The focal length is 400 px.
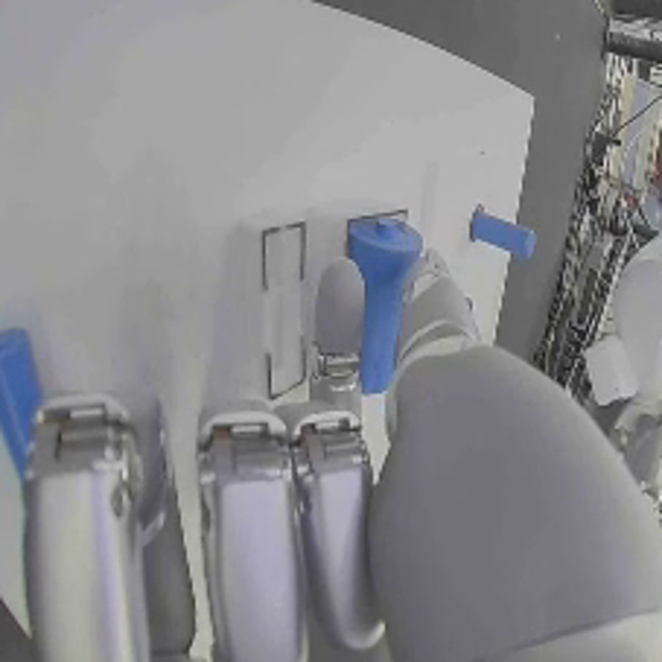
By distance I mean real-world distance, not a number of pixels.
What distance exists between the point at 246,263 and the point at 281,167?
0.032 m

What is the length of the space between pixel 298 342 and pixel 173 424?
0.201ft

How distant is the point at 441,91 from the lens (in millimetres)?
202

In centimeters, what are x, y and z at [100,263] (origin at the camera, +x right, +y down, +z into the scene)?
(-6.9, -1.6, 10.9)

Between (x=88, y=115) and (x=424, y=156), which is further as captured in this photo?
(x=424, y=156)

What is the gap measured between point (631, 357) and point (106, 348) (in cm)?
36.3

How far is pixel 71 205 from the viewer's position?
0.099 m

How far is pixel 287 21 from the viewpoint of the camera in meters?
0.129

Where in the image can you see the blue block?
(383, 287)

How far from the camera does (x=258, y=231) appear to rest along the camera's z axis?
14.7cm

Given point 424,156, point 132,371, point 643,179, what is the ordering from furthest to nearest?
point 643,179 > point 424,156 > point 132,371

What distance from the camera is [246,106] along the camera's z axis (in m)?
0.129

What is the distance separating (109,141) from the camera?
102 millimetres

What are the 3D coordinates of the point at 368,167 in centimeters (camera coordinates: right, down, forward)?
(1.6, -6.1, 17.9)

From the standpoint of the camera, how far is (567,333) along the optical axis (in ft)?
2.048

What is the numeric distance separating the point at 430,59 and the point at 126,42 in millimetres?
152

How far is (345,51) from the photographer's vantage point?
0.151 meters
